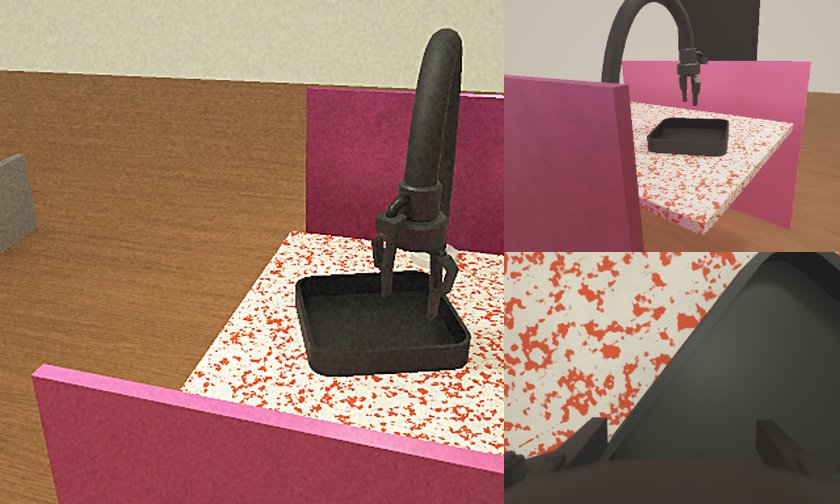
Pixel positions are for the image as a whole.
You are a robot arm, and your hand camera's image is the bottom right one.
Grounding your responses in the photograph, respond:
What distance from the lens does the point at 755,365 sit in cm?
23.7

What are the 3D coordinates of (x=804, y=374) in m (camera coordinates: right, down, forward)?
(0.114, -0.003, 0.237)

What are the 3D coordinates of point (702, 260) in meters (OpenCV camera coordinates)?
(0.025, -0.097, 0.226)

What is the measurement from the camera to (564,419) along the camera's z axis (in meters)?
0.254

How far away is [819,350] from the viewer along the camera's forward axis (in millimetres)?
233

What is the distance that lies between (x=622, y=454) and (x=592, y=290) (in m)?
0.145

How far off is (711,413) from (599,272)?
0.501 feet

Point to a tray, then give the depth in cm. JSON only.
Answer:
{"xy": [770, 366], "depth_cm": 23.7}

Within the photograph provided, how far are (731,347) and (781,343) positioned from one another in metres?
0.042

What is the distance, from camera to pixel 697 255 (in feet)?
0.741

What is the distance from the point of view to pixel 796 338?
0.762 ft

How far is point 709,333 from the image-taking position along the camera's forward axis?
0.767 ft

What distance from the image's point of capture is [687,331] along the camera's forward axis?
0.777ft

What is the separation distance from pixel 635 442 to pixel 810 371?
0.538 feet

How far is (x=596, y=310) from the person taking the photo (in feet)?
0.774
